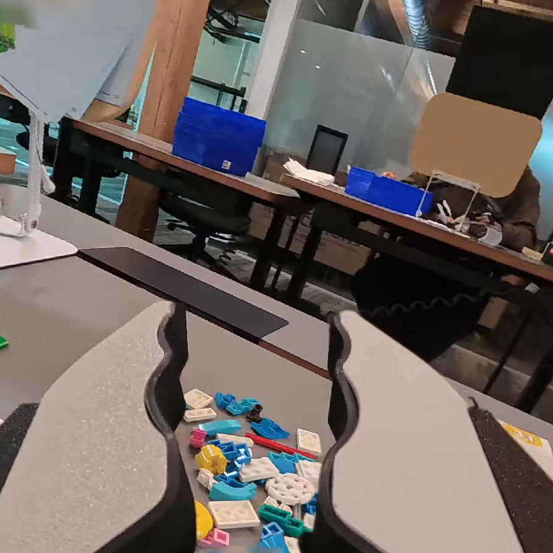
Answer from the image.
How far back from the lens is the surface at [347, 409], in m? The depth is 0.089 m.
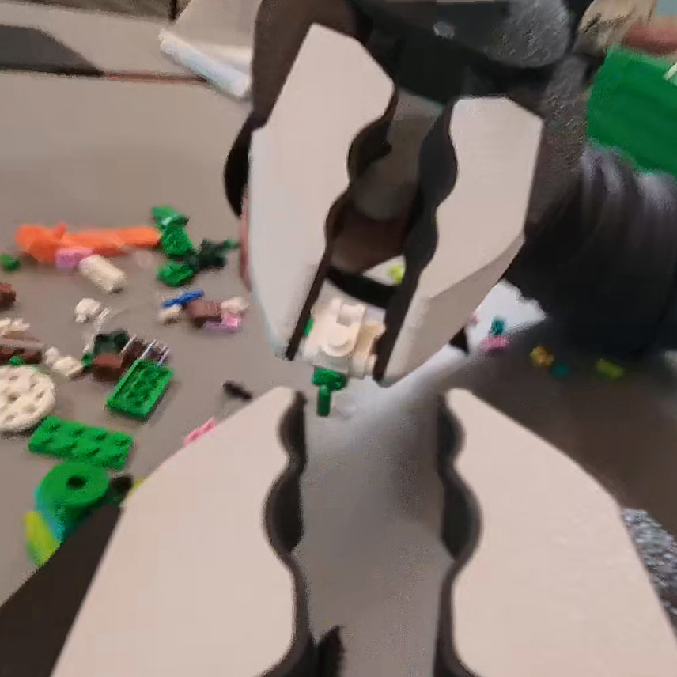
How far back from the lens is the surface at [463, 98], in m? The depth is 0.181 m.
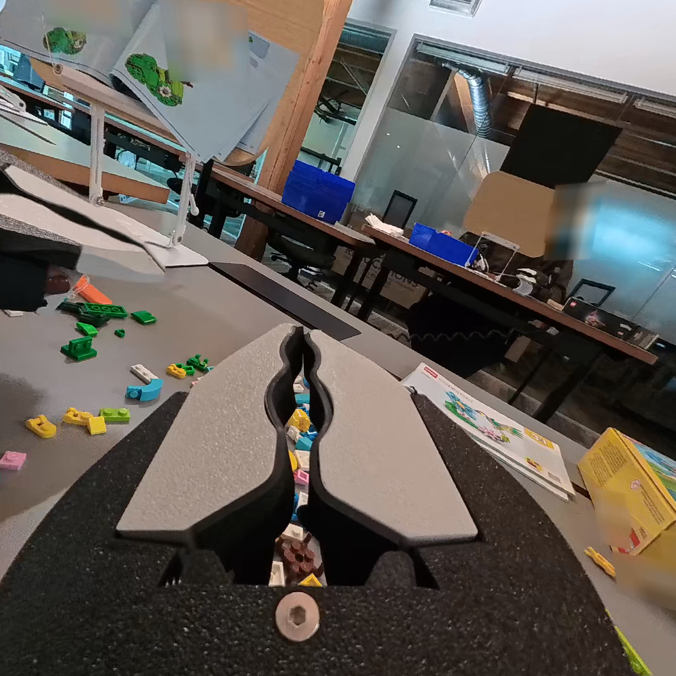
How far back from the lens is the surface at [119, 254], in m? The depth is 0.196 m.
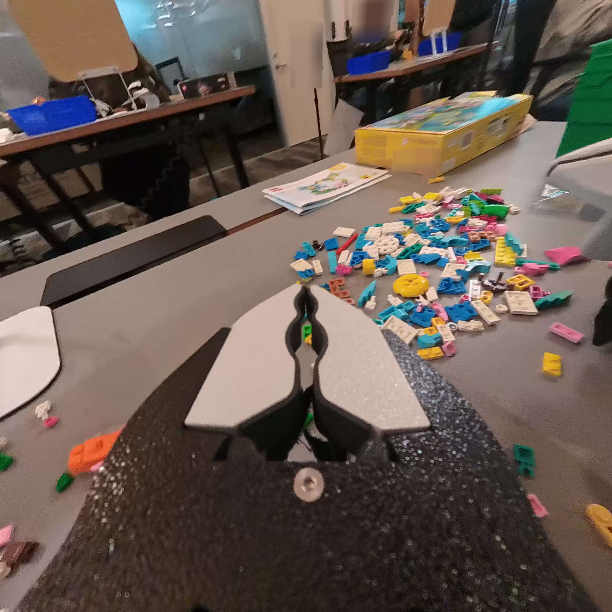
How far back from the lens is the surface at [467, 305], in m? The depth is 0.211 m.
